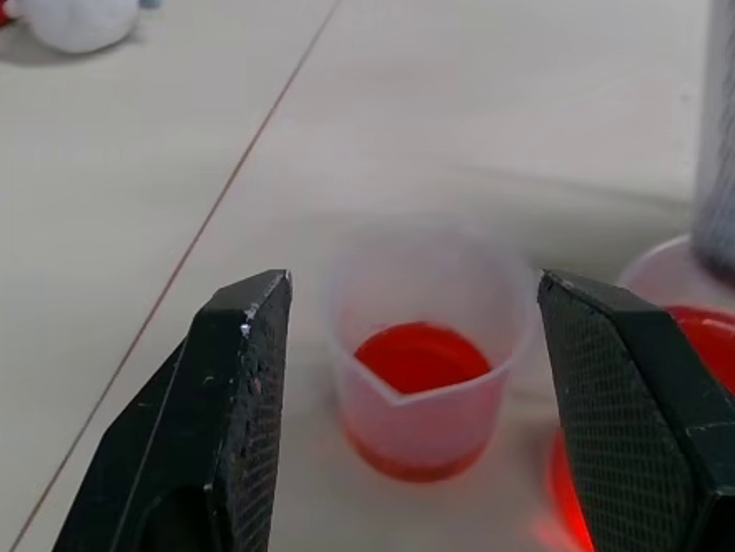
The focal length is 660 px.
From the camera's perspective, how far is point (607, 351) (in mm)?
78

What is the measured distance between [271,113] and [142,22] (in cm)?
15.4

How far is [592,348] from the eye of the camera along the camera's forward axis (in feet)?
0.271

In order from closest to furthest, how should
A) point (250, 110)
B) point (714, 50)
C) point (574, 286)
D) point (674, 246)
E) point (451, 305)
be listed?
point (574, 286)
point (714, 50)
point (674, 246)
point (451, 305)
point (250, 110)

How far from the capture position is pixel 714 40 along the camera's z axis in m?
0.161

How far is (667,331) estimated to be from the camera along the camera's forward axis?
0.075 metres

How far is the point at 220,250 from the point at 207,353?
284mm

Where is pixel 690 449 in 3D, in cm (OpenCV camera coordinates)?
(3.0, 1.6, 6.2)

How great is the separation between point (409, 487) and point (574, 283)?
199 millimetres

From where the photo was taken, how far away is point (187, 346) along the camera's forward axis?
0.072m

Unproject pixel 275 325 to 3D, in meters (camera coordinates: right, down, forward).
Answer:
(-0.012, 0.006, 0.088)

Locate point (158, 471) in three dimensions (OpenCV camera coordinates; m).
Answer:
(-0.019, 0.018, 0.061)

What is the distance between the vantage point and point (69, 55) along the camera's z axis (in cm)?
46.0

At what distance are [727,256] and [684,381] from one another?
15.1 centimetres

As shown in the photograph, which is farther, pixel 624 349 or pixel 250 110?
pixel 250 110

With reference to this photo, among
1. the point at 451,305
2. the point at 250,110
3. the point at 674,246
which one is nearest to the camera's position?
the point at 674,246

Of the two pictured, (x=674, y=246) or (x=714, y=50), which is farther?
(x=674, y=246)

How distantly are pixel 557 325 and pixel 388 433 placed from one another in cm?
16.2

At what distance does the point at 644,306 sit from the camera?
0.081 m

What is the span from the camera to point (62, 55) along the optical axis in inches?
18.12

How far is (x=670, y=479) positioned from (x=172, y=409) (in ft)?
0.158

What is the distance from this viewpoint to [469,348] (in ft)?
0.922
